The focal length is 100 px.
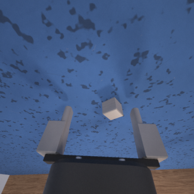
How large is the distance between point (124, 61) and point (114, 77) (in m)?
0.021

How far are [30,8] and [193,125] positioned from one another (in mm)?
288

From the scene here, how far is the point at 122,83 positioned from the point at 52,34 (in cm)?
8.3

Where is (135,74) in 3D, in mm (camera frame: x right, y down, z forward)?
(41, -25, 109)

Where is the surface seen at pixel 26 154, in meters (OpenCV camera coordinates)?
(-0.244, 0.197, 0.353)

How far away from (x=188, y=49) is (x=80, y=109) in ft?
0.456

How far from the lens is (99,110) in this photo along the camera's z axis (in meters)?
0.160

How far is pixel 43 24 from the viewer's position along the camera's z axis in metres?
0.076

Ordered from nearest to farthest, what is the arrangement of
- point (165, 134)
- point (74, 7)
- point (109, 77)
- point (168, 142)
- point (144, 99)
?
point (74, 7), point (109, 77), point (144, 99), point (165, 134), point (168, 142)

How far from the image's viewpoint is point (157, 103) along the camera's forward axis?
0.146 m

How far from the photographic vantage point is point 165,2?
6.7cm

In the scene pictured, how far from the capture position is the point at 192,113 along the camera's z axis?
167 millimetres

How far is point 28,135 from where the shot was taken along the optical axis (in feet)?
0.754

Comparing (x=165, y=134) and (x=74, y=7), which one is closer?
(x=74, y=7)

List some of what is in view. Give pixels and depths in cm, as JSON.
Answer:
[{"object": "cube", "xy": [112, 109], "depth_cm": 12.6}]

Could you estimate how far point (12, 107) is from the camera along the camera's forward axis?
0.152 meters

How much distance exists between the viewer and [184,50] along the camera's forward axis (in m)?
0.091

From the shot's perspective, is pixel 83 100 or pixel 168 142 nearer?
pixel 83 100
